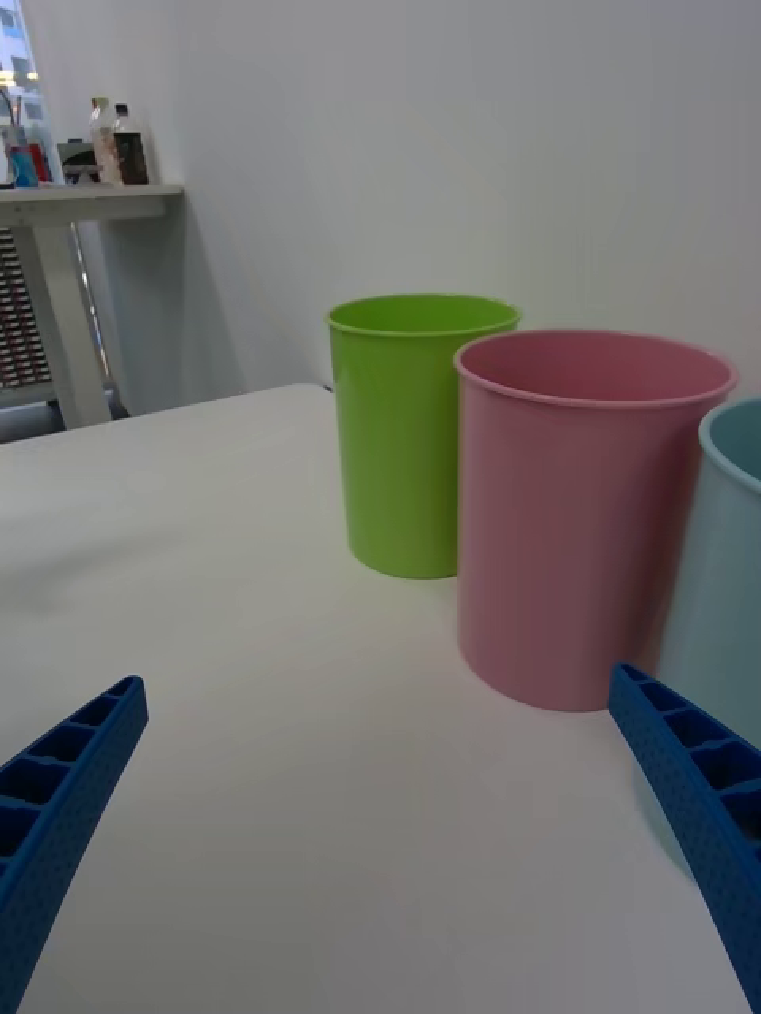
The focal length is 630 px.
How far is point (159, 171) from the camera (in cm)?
157.9
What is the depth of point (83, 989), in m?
0.284
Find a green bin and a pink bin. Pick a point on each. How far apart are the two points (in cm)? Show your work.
Green bin: at (416, 431), depth ≈ 48.7 cm
Pink bin: at (579, 515), depth ≈ 34.3 cm
Gap across the image ≈ 10.3 cm
Depth gap = 48.7 − 34.3 = 14.4 cm
Total distance = √(gap across the image² + depth gap²) = √(10.3² + 14.4²) = 17.7 cm
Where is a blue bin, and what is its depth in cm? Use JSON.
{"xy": [722, 555], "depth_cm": 25.5}
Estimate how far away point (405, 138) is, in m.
0.714
